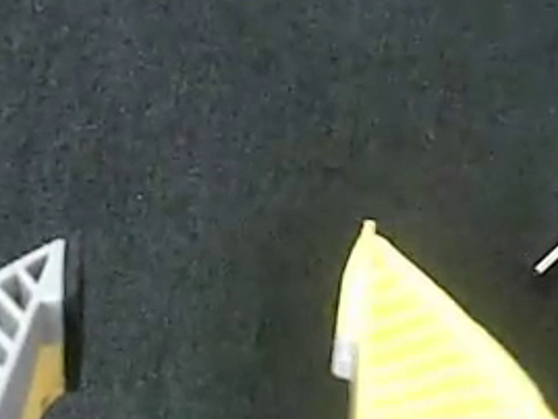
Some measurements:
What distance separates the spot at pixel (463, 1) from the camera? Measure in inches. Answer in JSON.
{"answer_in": 8.3}
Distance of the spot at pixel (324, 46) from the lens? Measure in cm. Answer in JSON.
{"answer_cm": 20.5}
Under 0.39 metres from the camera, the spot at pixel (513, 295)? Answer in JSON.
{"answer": true}
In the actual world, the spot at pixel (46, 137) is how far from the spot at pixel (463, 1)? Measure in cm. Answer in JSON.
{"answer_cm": 9.5}
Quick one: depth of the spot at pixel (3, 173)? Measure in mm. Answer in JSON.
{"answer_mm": 193}
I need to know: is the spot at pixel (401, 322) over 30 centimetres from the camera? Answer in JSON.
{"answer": false}
